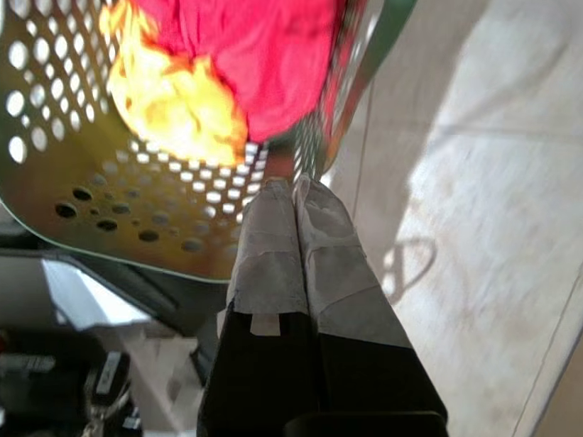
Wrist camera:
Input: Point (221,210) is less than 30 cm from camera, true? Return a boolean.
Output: False
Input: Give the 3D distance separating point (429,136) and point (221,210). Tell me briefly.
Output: Between point (429,136) and point (221,210), the distance is 331 mm.
